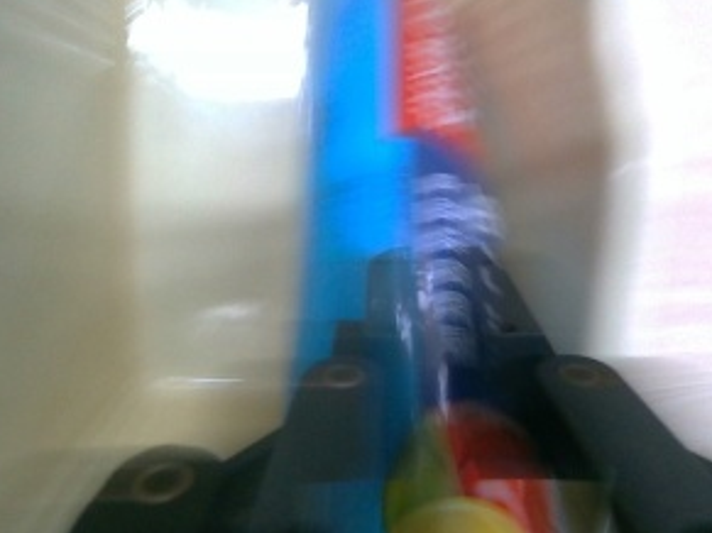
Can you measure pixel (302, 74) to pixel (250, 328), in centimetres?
12.7cm
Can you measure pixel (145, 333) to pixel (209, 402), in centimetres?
4.8cm
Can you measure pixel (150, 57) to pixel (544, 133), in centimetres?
19.5cm
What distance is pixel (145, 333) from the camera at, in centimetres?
26.5cm
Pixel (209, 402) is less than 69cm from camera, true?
yes
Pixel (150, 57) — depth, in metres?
0.240m
